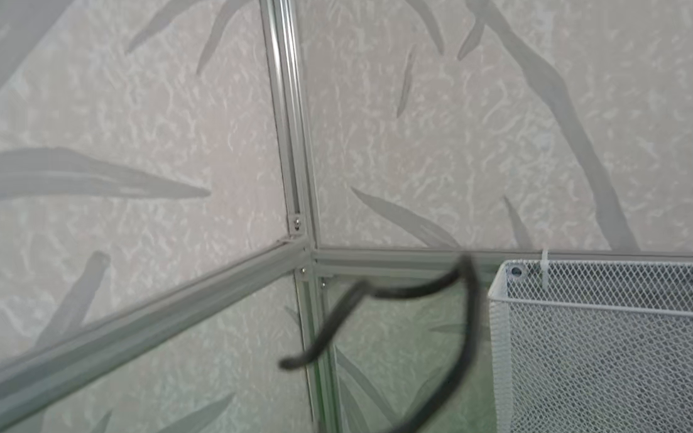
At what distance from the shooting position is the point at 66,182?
1.097 ft

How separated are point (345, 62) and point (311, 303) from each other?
0.997ft

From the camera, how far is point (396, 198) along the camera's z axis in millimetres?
535

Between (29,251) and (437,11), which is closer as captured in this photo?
(29,251)

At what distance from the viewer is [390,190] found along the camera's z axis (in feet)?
1.763

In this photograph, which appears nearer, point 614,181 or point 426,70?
point 614,181

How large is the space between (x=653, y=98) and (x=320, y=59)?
1.170ft

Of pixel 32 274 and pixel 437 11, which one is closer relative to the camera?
pixel 32 274

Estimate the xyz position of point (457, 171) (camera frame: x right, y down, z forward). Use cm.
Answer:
(12.7, -4.7, 49.5)

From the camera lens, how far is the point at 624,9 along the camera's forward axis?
1.309ft

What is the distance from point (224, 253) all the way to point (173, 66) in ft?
0.640

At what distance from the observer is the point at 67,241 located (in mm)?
334

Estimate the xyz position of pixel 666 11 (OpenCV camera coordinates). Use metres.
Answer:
(0.279, -0.167, 0.386)

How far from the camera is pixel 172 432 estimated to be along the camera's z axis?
0.420 metres

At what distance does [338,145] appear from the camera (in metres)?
0.559

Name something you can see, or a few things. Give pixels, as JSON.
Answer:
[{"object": "thin black cable", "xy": [460, 358]}]

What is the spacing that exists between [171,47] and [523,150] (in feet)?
1.239

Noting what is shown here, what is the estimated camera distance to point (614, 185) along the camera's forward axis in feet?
1.405
